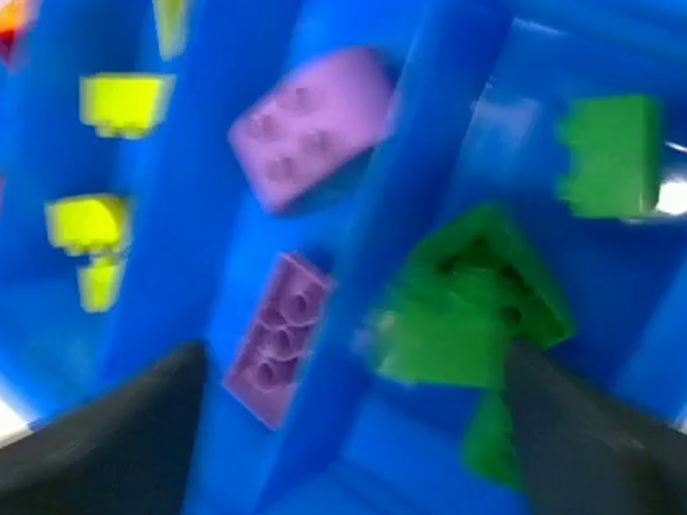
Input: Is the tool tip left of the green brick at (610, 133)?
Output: yes
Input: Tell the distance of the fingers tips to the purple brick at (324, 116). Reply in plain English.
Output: The distance separating the purple brick at (324, 116) from the fingertips is 8.6 cm.
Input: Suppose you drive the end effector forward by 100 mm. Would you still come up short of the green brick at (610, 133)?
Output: no
